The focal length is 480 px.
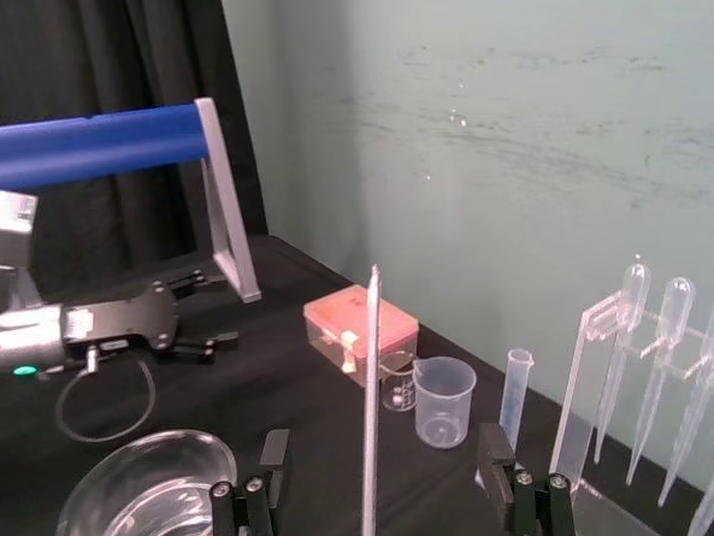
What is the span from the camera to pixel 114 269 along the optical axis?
1186mm

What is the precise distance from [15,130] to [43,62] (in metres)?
0.68

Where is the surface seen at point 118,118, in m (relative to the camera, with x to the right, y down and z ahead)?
(-0.291, -0.182, 0.579)

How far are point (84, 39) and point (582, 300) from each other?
1119mm

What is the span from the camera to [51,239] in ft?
3.75

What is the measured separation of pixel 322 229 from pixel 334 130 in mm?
305

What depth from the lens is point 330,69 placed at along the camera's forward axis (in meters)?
1.06

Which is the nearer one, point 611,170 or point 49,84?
point 611,170

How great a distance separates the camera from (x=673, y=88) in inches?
21.11

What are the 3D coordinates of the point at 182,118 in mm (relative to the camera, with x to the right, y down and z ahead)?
(-225, -192, 612)

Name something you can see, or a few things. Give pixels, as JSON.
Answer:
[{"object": "thermometer", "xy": [371, 378]}, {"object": "beaker", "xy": [137, 487]}]

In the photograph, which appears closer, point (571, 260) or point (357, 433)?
point (357, 433)

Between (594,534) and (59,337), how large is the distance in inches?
18.25

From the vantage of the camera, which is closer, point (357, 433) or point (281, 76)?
point (357, 433)

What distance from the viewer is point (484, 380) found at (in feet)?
1.70

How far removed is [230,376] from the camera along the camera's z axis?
549mm

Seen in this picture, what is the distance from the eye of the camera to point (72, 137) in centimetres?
55.6

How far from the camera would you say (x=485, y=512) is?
1.241ft
